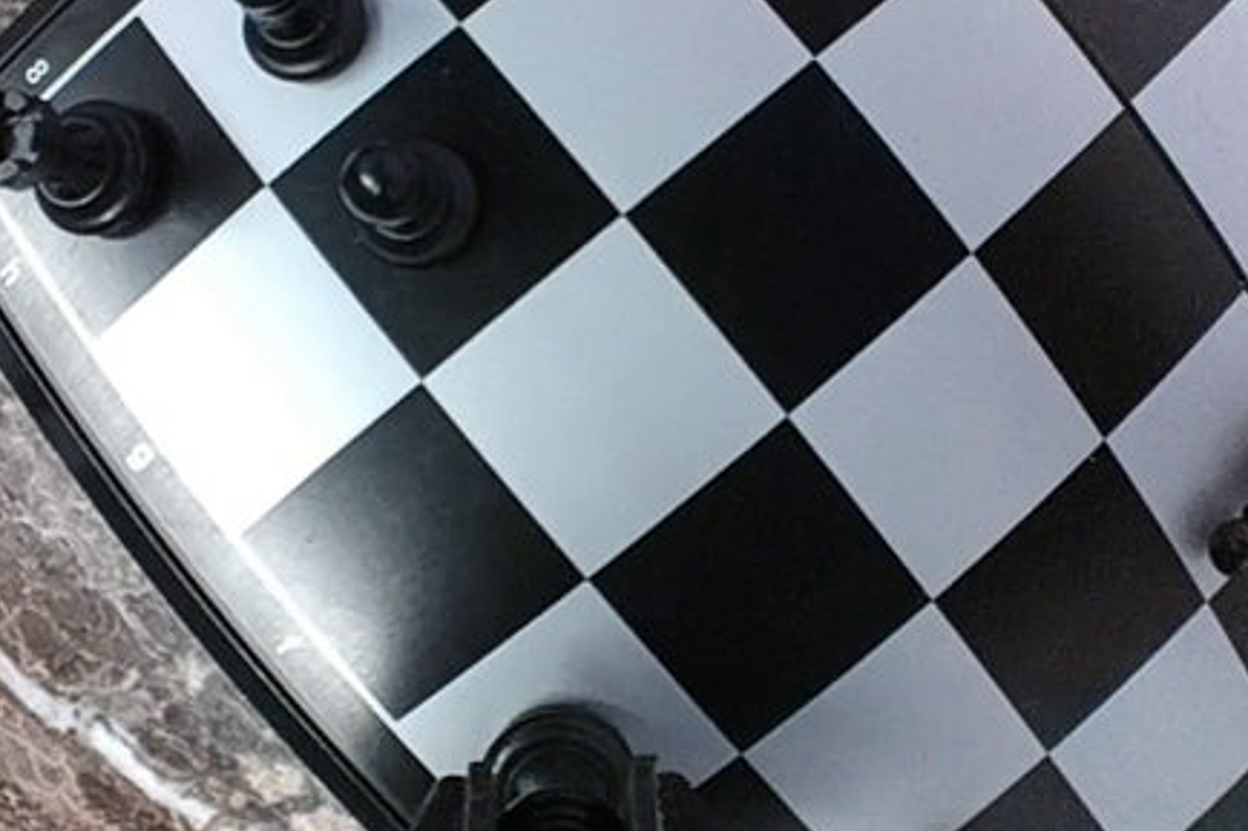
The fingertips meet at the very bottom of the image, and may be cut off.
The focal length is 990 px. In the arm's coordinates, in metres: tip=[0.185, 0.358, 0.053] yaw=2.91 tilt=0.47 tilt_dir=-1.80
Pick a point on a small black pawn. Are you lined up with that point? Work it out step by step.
Small black pawn: pixel (306, 12)
Where the gripper would land: (560, 754)
Offset right in the picture ≈ -0.030 m
Offset up in the picture ≈ 0.088 m
Picture right, in the arm's axes = (cos(yaw), sin(yaw)) = (cos(2.91), sin(2.91)) = (-0.973, 0.230)
Picture up, in the arm's axes = (-sin(yaw), cos(yaw)) = (-0.230, -0.973)
Move = offset right × picture right + offset up × picture up = -0.030 × (-0.973, 0.230) + 0.088 × (-0.230, -0.973) = (0.009, -0.093) m
New position = tip + move = (0.185, 0.358) + (0.009, -0.093) = (0.194, 0.265) m
Distance to move = √(0.009² + (-0.093)²) = 0.093 m
Lined up (within 0.02 m)? 0.093 ≥ 0.02, so no
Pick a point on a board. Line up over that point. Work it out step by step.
Board: pixel (959, 90)
Where the gripper would land: (560, 754)
Offset right in the picture ≈ 0.052 m
Offset up in the picture ≈ 0.082 m
Picture right, in the arm's axes = (cos(yaw), sin(yaw)) = (cos(2.91), sin(2.91)) = (-0.973, 0.230)
Picture up, in the arm's axes = (-sin(yaw), cos(yaw)) = (-0.230, -0.973)
Move = offset right × picture right + offset up × picture up = 0.052 × (-0.973, 0.230) + 0.082 × (-0.230, -0.973) = (-0.069, -0.068) m
New position = tip + move = (0.185, 0.358) + (-0.069, -0.068) = (0.116, 0.290) m
Distance to move = √((-0.069)² + (-0.068)²) = 0.097 m
Already lined up (within 0.02 m)? 0.097 ≥ 0.02, so no
